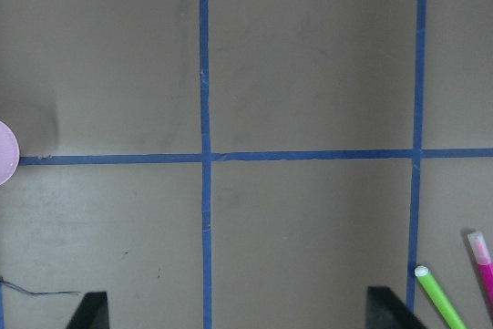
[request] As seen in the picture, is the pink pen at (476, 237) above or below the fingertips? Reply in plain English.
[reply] The pink pen at (476, 237) appears above the fingertips in the picture.
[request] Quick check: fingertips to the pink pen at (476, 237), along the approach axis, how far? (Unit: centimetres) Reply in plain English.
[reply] Counting only the direction the gripper points, the pink pen at (476, 237) is ahead of the jaw tips by 31.7 centimetres.
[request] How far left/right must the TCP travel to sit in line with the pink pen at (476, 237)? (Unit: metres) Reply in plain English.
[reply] Lining my fingers up with the pink pen at (476, 237) takes a sideways move of 0.300 metres right.
